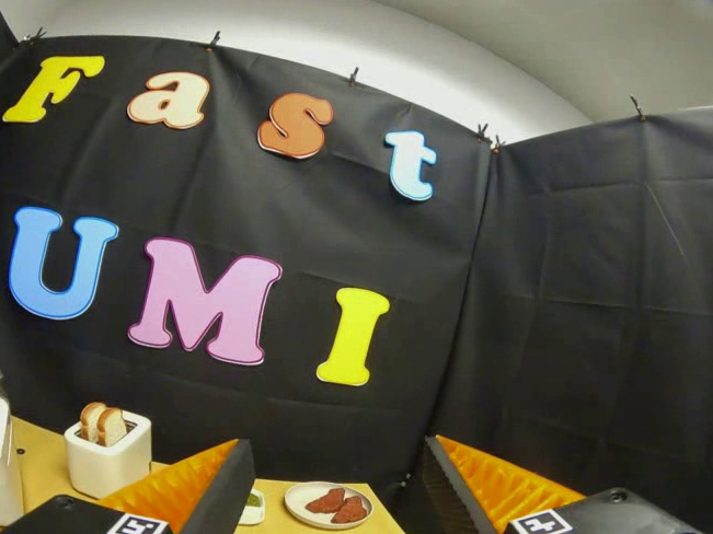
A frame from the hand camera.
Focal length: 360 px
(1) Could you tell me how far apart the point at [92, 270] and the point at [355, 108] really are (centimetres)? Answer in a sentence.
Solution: distance from the point at [92, 270] to the point at [355, 108] is roughly 94.6 centimeters
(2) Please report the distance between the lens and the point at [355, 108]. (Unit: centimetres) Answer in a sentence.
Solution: From the viewpoint of this photo, the point at [355, 108] is 103.1 centimeters away.
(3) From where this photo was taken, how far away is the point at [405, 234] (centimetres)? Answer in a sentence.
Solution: The point at [405, 234] has a depth from the camera of 104.4 centimeters.
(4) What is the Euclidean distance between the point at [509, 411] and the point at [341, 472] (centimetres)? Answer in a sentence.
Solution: A string stretched from the point at [509, 411] to the point at [341, 472] would measure 53.1 centimeters.
